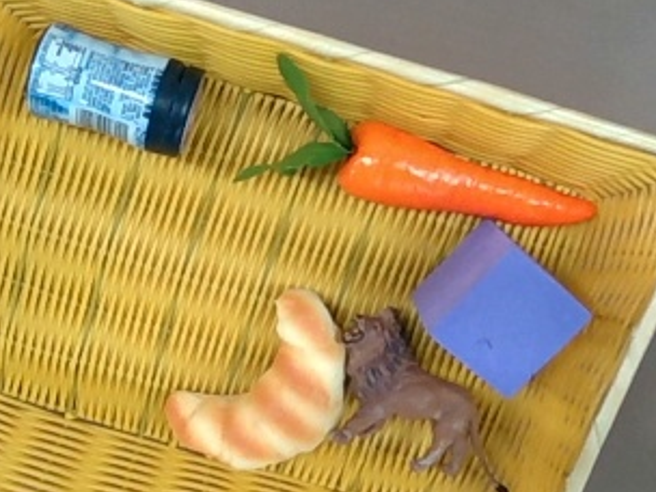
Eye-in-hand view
Operator: how far away is point (609, 277) from the camera in this shot
A) 46 cm
B) 11 cm
C) 28 cm
D) 17 cm
Robot: A
Operator: Estimate the camera's range to point (378, 244).
A) 48 cm
B) 90 cm
C) 25 cm
Robot: A
Operator: How far is point (98, 322) from where the picture was taken?
A) 30 cm
B) 48 cm
Robot: B
Operator: Distance of point (562, 305) from the lens?
A) 91 cm
B) 20 cm
C) 42 cm
Robot: C
Operator: From this vantage point, how far off is point (462, 130)?
A) 66 cm
B) 28 cm
C) 43 cm
Robot: C
Operator: Distance from camera to point (184, 244): does it exceed 100 cm?
A) Yes
B) No
Robot: B
